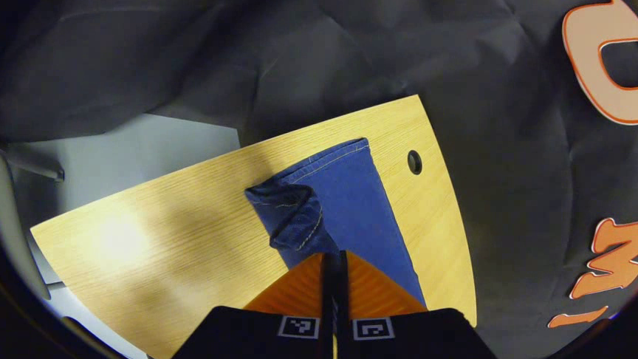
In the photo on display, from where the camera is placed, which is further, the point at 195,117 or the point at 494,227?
the point at 195,117

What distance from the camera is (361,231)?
0.371 meters

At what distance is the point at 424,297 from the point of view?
0.466 meters

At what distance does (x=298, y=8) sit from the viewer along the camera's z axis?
0.388 m

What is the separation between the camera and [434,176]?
52.9 centimetres

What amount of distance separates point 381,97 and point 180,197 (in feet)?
1.911

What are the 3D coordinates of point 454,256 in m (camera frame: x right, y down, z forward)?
(0.376, 0.264, 0.564)

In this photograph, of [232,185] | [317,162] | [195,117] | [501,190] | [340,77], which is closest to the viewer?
[232,185]

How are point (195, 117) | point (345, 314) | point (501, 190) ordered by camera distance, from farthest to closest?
point (195, 117), point (501, 190), point (345, 314)

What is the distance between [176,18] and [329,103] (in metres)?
0.527

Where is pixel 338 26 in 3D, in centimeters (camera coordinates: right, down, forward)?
(3.9, -40.3, 44.5)

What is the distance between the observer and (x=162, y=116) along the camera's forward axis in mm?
871

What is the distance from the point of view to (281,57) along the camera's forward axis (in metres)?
0.552

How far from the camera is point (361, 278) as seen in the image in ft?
0.340

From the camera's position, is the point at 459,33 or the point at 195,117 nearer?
the point at 459,33

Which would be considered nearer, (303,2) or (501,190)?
(303,2)

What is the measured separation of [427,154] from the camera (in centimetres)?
52.2

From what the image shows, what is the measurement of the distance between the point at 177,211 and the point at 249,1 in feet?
1.472

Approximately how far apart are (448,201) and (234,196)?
534 mm

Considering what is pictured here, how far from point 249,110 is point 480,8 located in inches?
33.31

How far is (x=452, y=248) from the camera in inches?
22.02

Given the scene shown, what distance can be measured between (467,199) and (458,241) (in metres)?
0.148

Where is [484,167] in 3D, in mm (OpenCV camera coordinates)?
(399, -22, 471)
